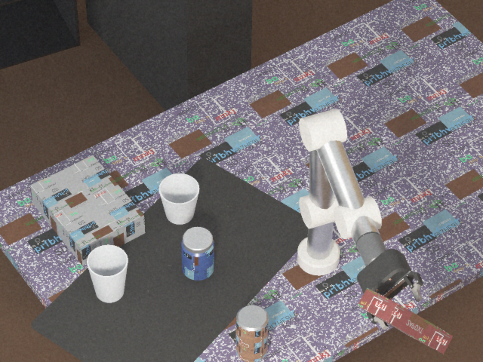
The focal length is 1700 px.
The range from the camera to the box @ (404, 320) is ten feet.
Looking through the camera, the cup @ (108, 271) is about twelve feet away.
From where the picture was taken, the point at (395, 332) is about fifteen feet away.
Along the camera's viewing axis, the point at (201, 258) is twelve feet out.
